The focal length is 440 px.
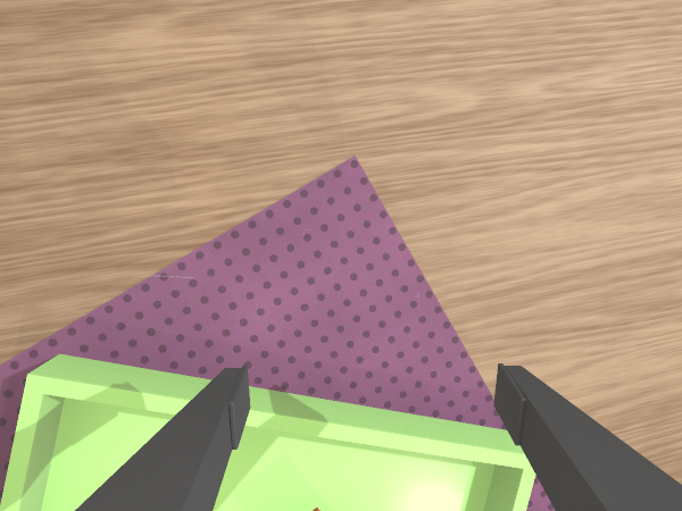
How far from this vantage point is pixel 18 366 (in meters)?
0.20

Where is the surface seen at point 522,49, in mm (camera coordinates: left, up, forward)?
(-92, 105, 224)

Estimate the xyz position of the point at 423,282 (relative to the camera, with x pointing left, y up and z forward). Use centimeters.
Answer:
(-4.2, -1.4, 22.7)

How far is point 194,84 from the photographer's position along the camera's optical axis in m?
0.20

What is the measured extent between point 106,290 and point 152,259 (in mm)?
25

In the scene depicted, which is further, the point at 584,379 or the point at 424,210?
the point at 584,379

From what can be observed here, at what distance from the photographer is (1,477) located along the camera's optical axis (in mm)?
208

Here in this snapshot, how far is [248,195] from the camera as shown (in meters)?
0.21

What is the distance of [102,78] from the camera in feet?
0.66

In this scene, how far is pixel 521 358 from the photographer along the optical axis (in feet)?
0.79

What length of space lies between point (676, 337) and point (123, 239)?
0.30 m

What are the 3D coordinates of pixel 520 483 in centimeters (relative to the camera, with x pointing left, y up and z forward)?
(-8.7, -11.1, 21.5)

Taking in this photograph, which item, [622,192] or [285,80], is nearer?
[285,80]

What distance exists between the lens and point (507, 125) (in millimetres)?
226

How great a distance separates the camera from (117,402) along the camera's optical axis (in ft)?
0.61

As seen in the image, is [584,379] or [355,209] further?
[584,379]

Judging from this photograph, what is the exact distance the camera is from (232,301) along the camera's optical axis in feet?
0.70

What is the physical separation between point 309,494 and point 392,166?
17.0cm

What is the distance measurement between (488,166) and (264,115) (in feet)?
0.38

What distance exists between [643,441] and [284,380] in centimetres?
21.1
